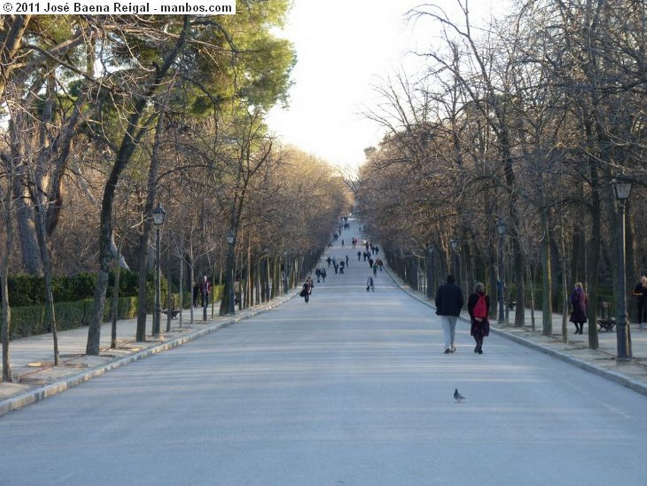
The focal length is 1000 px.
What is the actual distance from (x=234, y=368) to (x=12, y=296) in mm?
14362

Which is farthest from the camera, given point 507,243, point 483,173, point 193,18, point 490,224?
point 507,243

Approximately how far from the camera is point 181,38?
18.2m

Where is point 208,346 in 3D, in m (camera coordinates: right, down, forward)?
(-3.11, 2.79, 27.08)

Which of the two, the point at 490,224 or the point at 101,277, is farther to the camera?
the point at 490,224

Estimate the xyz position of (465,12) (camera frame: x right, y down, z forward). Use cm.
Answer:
(435, -708, 3083)

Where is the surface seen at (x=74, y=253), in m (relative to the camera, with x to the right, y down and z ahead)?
(-13.63, 0.55, 55.06)

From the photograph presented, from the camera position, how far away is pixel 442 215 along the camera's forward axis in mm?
41625

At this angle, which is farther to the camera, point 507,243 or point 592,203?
point 507,243

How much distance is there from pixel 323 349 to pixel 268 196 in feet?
85.1

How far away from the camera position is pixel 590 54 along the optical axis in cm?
1733

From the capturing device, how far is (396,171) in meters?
48.4

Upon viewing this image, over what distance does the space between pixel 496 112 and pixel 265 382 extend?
1233 centimetres

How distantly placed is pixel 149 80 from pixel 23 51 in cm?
383

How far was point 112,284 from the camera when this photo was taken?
4434 cm

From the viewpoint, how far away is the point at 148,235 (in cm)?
2841

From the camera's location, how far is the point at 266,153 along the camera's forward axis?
43031 millimetres

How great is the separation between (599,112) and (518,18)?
11.1 ft

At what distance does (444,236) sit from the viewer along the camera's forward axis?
60.2 m

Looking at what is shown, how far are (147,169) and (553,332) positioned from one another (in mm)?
14316

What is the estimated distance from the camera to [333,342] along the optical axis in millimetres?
26531

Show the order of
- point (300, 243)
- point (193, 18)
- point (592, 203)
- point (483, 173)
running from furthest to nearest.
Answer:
point (300, 243)
point (483, 173)
point (592, 203)
point (193, 18)

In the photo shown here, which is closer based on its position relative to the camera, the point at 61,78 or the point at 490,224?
the point at 61,78
